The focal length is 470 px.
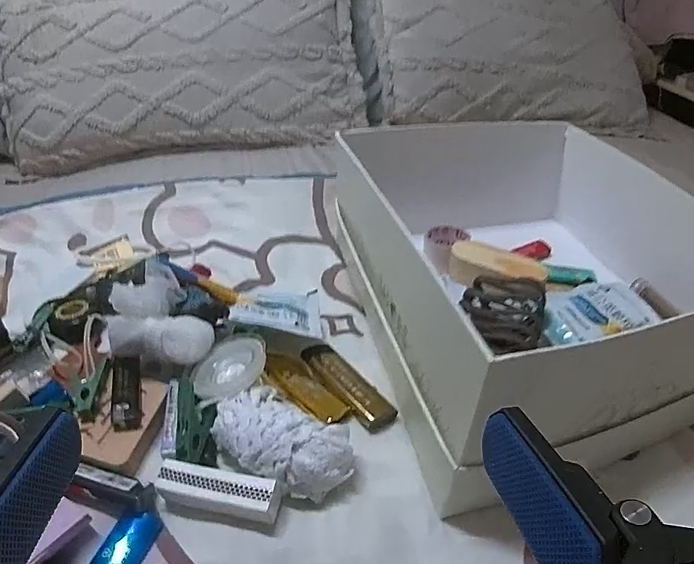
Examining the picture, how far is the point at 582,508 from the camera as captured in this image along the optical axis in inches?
2.85

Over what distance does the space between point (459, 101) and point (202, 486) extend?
79.6 centimetres

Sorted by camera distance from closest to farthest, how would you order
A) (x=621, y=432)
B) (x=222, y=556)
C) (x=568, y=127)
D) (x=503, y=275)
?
1. (x=222, y=556)
2. (x=621, y=432)
3. (x=503, y=275)
4. (x=568, y=127)

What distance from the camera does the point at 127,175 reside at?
0.693 metres

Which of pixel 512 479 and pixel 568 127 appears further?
pixel 568 127

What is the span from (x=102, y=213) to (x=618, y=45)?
1119mm

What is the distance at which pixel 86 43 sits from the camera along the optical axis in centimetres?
64.2

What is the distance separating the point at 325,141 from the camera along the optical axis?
80.9 cm

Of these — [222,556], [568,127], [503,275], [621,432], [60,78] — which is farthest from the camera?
[60,78]

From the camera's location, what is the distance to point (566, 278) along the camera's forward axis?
15.35 inches

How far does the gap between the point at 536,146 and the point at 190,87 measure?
0.557 metres

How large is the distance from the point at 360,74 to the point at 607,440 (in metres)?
0.790

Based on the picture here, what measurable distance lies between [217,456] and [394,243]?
162 millimetres

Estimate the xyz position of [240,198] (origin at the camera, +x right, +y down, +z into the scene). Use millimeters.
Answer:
(-112, -89, 490)

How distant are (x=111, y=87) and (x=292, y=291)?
548 millimetres

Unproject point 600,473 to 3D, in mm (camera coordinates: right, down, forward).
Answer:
(160, 117, 247)

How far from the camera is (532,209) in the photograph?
1.648 ft

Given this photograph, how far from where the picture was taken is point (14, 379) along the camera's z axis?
0.865 feet

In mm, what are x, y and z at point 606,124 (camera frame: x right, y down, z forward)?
(575, -334, 883)

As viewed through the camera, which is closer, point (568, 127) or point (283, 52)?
point (568, 127)

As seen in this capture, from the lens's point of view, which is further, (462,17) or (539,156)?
(462,17)

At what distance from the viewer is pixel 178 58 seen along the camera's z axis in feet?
2.284

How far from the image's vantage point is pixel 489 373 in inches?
6.86
